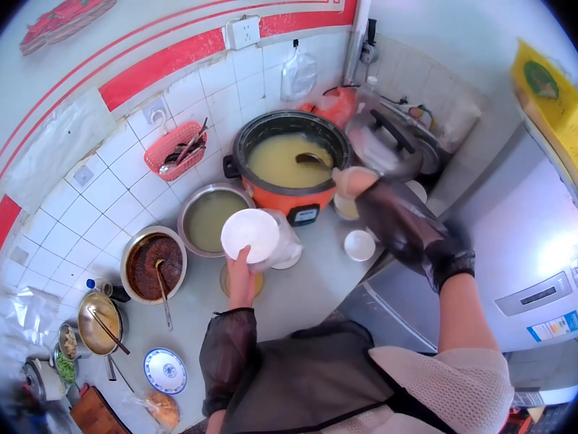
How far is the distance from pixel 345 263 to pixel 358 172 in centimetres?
45.1

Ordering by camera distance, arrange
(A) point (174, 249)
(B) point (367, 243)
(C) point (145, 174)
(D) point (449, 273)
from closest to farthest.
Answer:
(D) point (449, 273)
(C) point (145, 174)
(A) point (174, 249)
(B) point (367, 243)

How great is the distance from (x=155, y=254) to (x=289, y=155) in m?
0.575

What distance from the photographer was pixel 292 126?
0.814 meters

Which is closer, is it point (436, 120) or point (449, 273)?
point (449, 273)

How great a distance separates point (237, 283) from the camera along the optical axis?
16.52 inches

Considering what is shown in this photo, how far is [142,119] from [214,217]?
0.429 m

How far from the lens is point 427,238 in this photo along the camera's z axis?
320 millimetres

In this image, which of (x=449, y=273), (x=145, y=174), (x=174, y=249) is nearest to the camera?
(x=449, y=273)

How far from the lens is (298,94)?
740mm

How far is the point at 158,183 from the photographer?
1.993 feet

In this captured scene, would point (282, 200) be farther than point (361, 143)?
No

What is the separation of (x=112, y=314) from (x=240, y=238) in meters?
0.643

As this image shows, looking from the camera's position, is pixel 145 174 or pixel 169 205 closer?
pixel 145 174

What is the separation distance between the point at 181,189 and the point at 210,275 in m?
0.319

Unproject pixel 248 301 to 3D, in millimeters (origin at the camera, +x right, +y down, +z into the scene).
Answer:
(-83, 174, 431)

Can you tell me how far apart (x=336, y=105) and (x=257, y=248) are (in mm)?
694

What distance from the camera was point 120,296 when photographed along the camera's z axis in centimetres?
61.0

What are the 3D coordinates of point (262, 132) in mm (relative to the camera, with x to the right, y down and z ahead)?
(-96, -309, 767)

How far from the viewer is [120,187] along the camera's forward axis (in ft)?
1.632

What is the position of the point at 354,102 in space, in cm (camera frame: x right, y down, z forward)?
(28.2, -48.9, 83.4)

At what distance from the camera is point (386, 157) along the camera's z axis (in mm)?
758

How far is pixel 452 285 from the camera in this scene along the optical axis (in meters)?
0.252
